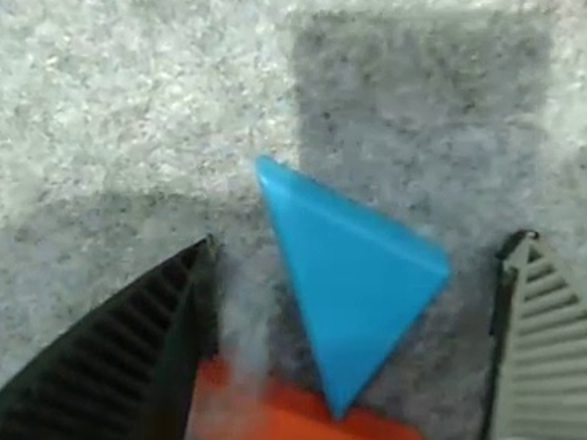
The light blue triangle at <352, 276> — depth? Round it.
11 centimetres.
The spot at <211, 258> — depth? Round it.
12 centimetres.
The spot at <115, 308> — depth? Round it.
10 centimetres.
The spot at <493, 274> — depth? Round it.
12 centimetres.
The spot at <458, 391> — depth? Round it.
13 centimetres.
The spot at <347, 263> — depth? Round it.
11 centimetres.
